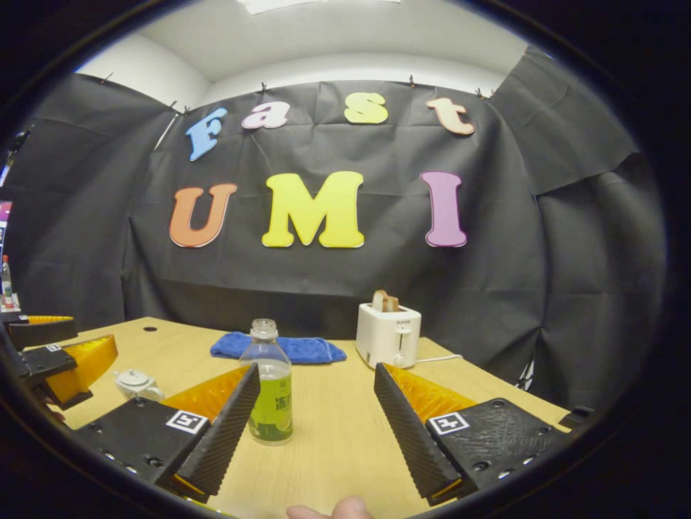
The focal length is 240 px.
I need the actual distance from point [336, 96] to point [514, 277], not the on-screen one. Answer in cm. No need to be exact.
119
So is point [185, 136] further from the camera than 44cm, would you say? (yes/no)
yes
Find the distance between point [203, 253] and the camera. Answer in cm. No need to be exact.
76
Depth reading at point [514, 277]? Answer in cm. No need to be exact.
68
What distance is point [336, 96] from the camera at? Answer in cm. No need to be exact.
87
